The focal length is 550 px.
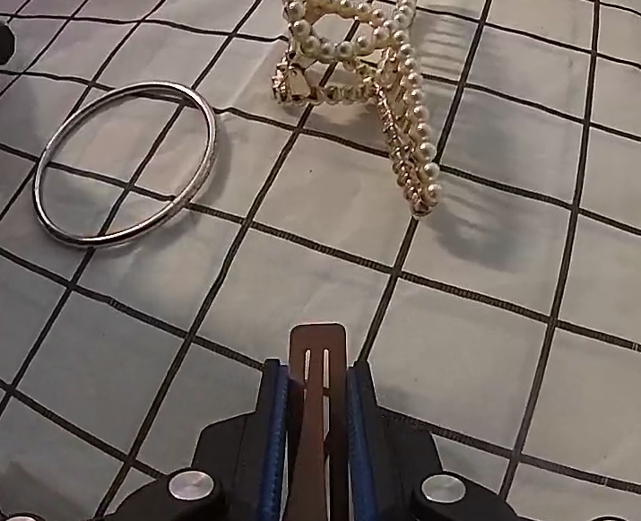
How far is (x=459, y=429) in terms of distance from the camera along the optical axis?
0.13 metres

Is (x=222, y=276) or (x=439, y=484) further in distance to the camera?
(x=222, y=276)

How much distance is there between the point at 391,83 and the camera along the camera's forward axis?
176 mm

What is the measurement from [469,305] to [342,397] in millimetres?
51

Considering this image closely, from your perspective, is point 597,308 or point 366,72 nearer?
point 597,308

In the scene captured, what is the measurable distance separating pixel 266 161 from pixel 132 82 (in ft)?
0.24

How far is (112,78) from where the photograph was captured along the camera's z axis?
204mm

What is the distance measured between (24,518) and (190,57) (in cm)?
18.2

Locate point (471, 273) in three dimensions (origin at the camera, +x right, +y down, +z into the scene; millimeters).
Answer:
(43, 4, 152)

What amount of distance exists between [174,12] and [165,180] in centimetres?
9.4

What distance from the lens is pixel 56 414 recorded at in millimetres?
143

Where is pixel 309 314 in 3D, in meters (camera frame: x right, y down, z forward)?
(-0.003, 0.015, 0.152)

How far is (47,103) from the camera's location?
0.665 ft

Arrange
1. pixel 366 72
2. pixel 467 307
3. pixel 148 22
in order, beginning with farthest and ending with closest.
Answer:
pixel 148 22
pixel 366 72
pixel 467 307

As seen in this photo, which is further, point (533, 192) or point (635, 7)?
point (635, 7)

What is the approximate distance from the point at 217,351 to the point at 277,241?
37 millimetres

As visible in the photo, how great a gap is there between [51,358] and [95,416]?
0.03 meters

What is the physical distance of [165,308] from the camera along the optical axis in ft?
0.51

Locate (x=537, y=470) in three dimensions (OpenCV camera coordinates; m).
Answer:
(0.055, 0.053, 0.126)

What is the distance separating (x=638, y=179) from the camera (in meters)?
0.16

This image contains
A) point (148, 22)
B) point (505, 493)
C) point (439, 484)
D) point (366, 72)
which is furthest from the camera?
point (148, 22)

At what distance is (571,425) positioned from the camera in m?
0.13

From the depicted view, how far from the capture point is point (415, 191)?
0.501ft
